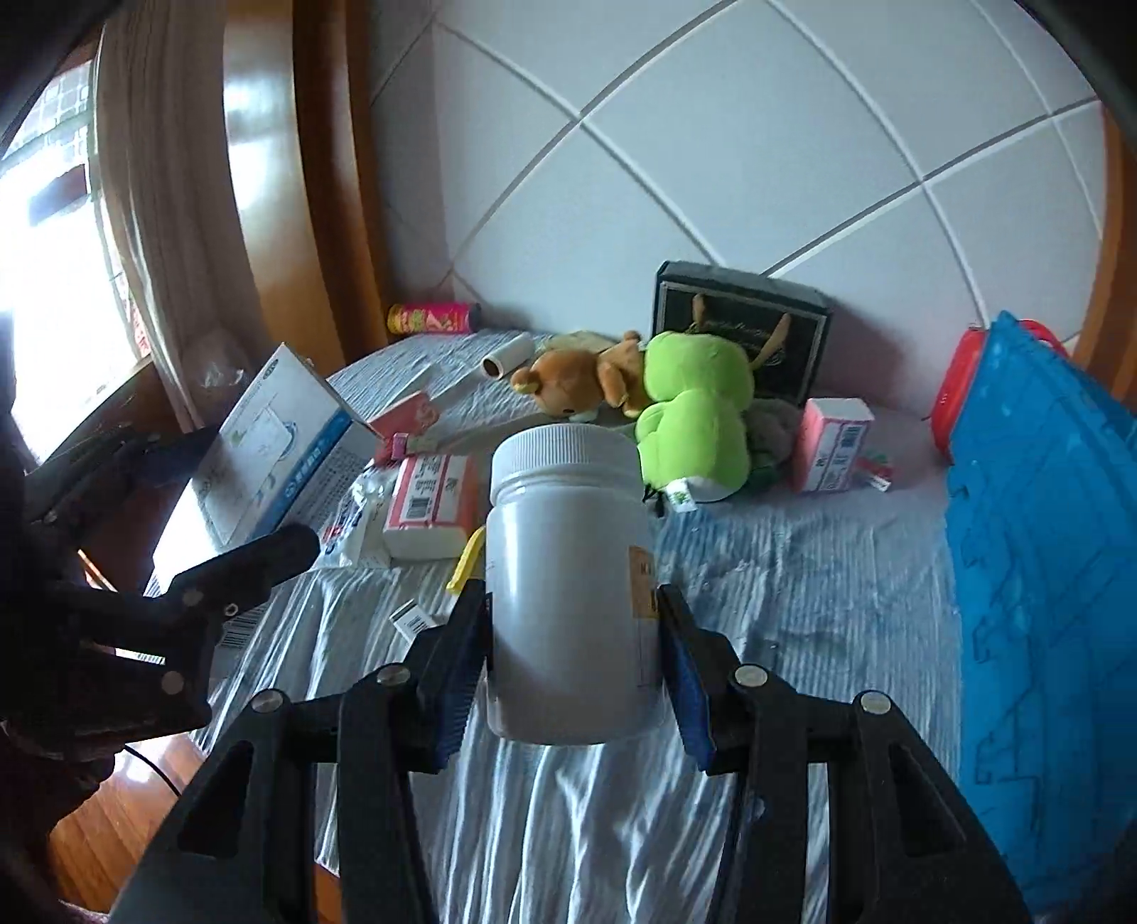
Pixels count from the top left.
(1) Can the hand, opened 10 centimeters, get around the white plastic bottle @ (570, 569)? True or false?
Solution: true
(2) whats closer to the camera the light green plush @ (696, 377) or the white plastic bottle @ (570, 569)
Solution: the white plastic bottle
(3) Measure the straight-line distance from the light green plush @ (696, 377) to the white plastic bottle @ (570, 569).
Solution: 42.5 centimeters
